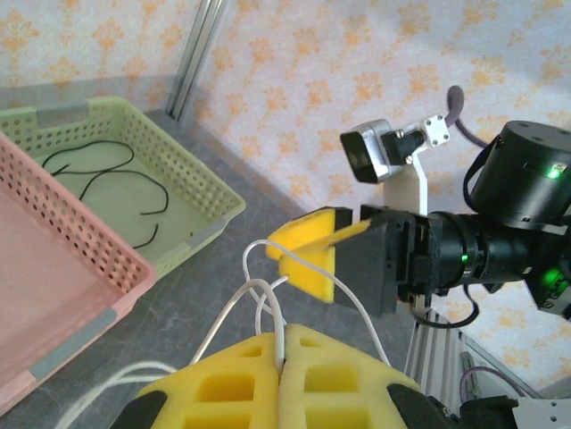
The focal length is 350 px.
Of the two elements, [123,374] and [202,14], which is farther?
[202,14]

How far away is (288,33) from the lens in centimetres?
65.2

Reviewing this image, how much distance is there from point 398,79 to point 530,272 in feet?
1.448

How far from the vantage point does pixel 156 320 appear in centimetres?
44.1

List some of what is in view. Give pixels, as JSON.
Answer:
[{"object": "pale cable", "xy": [278, 316]}]

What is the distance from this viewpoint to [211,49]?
73.1 centimetres

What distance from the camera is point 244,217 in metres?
0.660

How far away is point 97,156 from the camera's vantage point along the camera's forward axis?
0.579 metres

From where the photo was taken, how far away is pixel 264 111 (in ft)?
2.426

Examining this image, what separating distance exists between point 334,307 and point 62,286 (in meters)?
0.408

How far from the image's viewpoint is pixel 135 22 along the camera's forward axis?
58.0cm

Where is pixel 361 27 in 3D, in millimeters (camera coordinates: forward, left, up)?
(597, -138, 322)

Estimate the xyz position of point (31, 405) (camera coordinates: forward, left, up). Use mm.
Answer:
(325, 233, -177)

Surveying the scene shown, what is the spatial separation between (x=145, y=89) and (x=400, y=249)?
0.665 meters

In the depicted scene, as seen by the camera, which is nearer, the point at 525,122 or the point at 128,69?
the point at 525,122

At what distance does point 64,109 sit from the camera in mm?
507

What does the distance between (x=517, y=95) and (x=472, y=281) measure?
0.429m

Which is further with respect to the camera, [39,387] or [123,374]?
[123,374]
